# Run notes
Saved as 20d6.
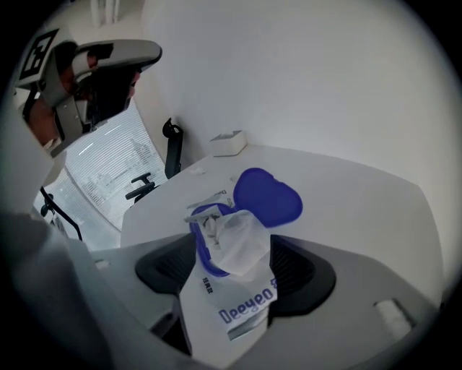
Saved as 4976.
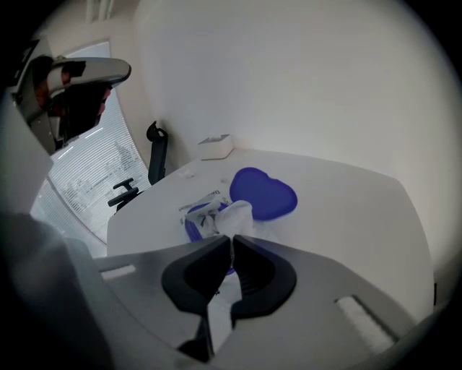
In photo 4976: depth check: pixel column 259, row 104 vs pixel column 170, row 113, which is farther pixel column 170, row 113
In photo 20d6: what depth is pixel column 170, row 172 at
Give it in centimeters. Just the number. 85.3
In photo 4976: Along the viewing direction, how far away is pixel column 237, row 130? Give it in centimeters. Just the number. 43.1
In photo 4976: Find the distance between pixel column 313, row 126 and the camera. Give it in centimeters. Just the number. 25.8
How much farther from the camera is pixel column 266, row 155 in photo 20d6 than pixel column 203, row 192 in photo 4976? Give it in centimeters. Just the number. 8.5
